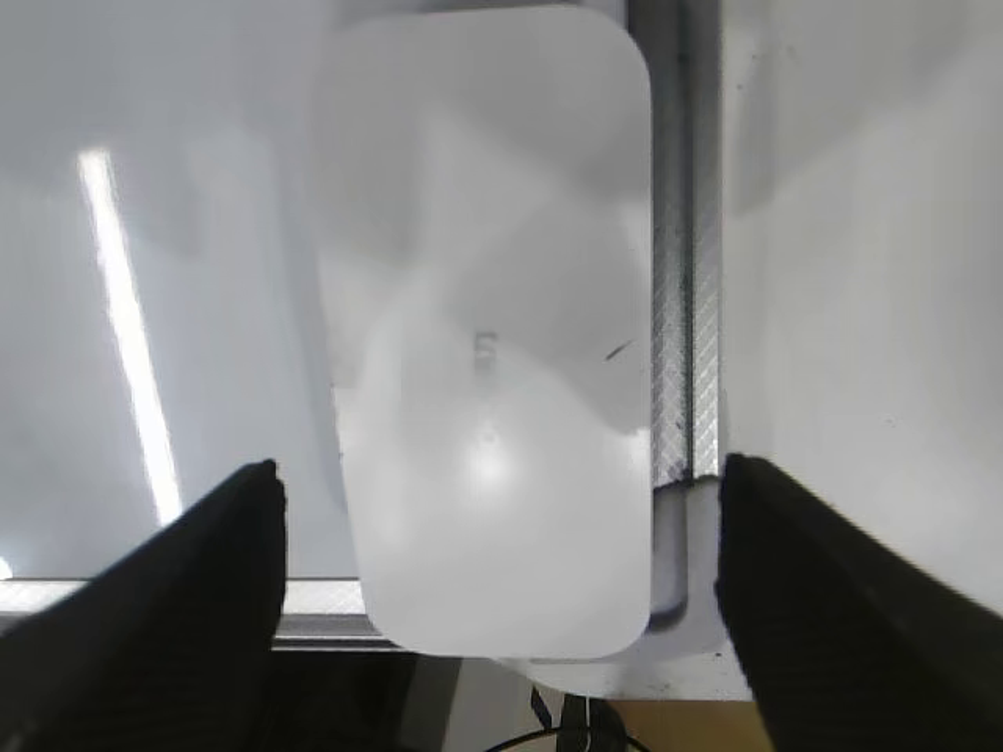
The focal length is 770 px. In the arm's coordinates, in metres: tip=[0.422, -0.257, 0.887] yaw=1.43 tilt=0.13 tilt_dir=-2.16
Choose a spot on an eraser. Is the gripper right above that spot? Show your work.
Eraser: pixel (489, 329)
Going straight down, the gripper lands at: (513, 420)
Gap right in the picture ≈ -0.006 m
Gap up in the picture ≈ 0.018 m
Picture right, in the arm's axes = (cos(yaw), sin(yaw)) = (cos(1.43), sin(1.43)) = (0.140, 0.990)
Picture up, in the arm's axes = (-sin(yaw), cos(yaw)) = (-0.990, 0.140)
Move = gap right * picture right + gap up * picture up = -0.006 * (0.140, 0.990) + 0.018 * (-0.990, 0.140) = (-0.019, -0.003) m
New position = tip + move = (0.422, -0.257) + (-0.019, -0.003) = (0.403, -0.260) m
Length of the move = sqrt((-0.019)^2 + (-0.003)^2) = 0.019 m
Lined up (within 0.02 m)? 0.019 < 0.02, so yes
